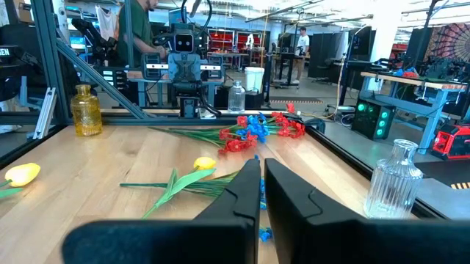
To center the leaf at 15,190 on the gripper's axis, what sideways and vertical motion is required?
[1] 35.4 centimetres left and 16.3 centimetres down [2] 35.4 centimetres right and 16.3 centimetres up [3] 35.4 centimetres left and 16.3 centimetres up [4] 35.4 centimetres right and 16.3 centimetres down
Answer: [1]
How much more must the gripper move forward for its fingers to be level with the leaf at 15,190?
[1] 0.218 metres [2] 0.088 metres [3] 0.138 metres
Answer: [1]
